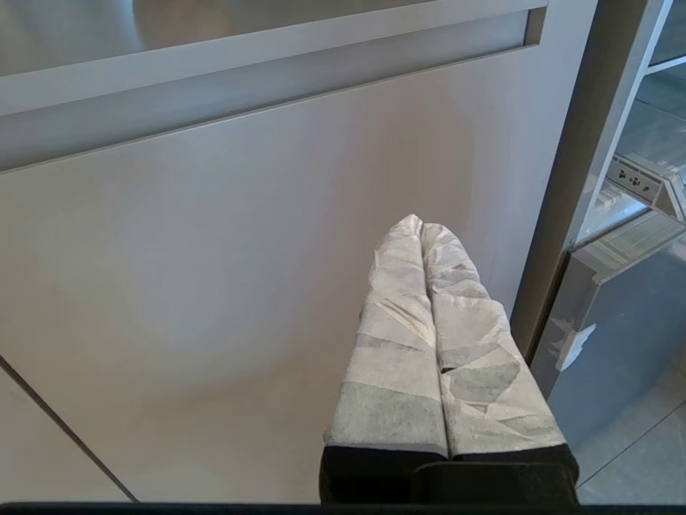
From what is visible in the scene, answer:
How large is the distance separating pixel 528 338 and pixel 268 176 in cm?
52.7

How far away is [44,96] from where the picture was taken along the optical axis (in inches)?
9.35

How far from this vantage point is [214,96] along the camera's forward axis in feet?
0.936

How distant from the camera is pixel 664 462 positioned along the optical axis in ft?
3.532

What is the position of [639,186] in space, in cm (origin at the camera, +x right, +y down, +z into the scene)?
(34.4, -8.3, 52.7)

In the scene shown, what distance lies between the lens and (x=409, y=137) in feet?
1.202

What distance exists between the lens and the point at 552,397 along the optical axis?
0.720 m

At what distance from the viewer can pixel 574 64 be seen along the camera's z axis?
0.413 meters

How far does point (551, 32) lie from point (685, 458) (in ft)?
3.855

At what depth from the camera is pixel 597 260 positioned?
562 mm

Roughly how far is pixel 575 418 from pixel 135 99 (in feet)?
3.103

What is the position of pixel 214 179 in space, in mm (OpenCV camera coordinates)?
(-82, -50, 309)

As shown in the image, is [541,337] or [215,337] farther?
[541,337]

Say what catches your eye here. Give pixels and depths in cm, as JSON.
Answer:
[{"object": "cabinet door", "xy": [173, 272], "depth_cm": 33.8}]

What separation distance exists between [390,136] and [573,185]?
0.280 metres

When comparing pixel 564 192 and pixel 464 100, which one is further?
pixel 564 192

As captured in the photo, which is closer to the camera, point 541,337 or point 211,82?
point 211,82

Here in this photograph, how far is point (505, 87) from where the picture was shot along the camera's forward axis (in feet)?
1.255
